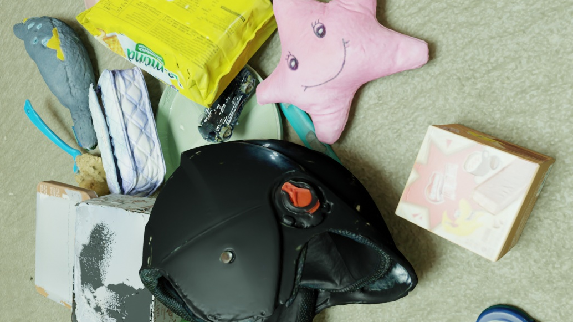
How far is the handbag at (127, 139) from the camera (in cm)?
78.0
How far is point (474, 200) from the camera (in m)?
0.43
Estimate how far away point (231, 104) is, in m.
0.64
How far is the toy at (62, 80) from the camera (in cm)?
90.3
